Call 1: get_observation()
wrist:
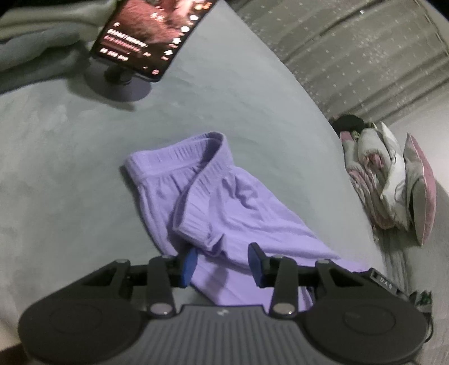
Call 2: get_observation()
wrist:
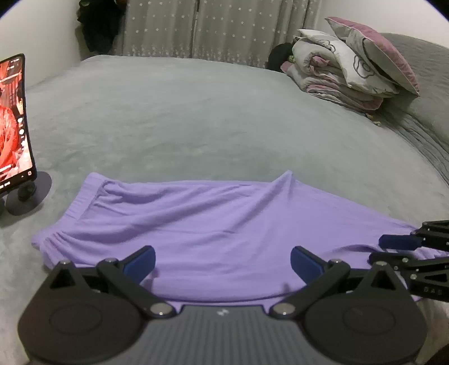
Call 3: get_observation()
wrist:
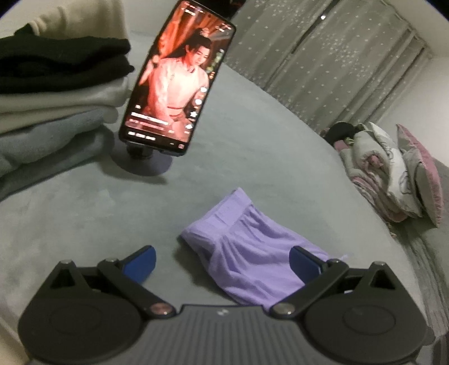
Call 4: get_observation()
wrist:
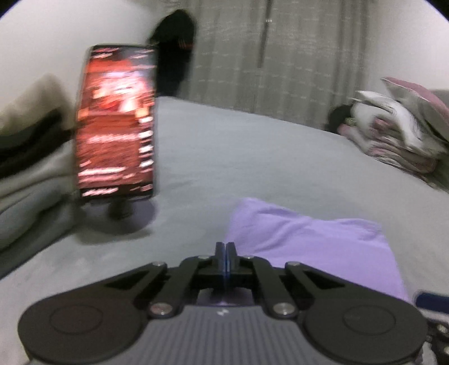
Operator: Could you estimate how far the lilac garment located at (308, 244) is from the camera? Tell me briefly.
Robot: Approximately 7.2 inches.
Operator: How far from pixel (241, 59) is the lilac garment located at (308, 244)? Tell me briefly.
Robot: Approximately 95.3 inches.
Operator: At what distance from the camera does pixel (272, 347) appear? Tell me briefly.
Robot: Approximately 1.8 inches.
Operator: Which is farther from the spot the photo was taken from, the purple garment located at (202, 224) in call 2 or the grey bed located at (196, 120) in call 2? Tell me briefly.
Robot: Probably the grey bed.
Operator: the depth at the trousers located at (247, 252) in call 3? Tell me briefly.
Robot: Estimated at 7.8 inches.
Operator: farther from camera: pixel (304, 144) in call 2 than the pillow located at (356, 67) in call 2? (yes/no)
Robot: No
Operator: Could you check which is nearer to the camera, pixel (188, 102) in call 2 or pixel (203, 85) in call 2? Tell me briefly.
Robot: Pixel (188, 102) in call 2, by the look of it.
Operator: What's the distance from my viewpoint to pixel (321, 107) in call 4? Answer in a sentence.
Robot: The depth is 80.4 inches.
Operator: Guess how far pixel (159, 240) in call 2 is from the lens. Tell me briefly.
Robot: Close to 7.0 inches.
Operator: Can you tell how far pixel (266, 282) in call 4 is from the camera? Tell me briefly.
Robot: 3.2 inches or so.
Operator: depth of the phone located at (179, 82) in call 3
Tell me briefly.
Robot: 7.0 inches from the camera.
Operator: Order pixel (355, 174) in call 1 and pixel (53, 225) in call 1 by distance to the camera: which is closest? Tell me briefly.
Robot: Pixel (53, 225) in call 1, by the look of it.
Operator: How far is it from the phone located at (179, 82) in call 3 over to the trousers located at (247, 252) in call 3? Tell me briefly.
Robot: Roughly 7.0 inches.
